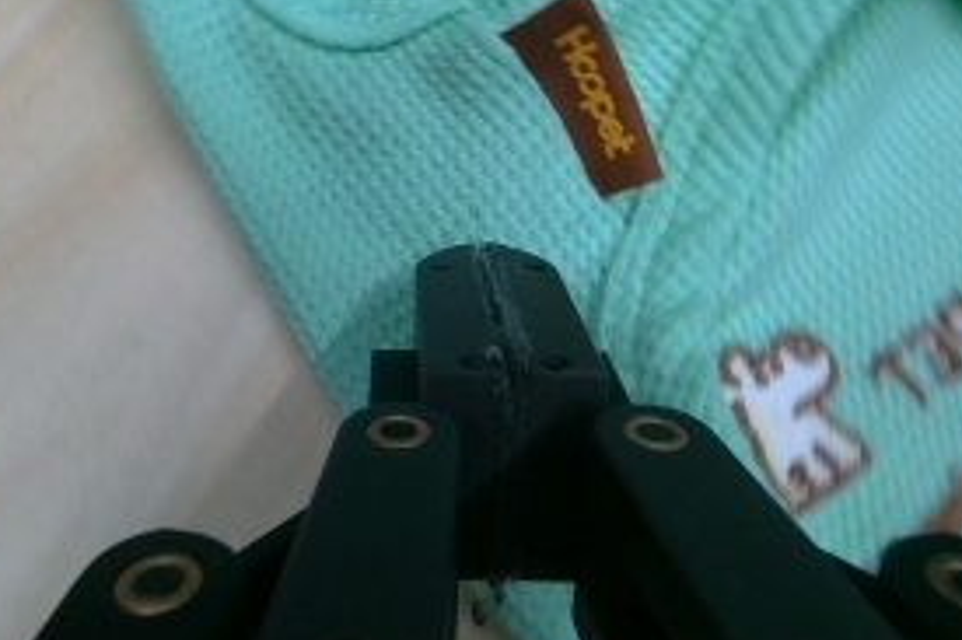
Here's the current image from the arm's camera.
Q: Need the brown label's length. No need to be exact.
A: Approximately 3 centimetres.
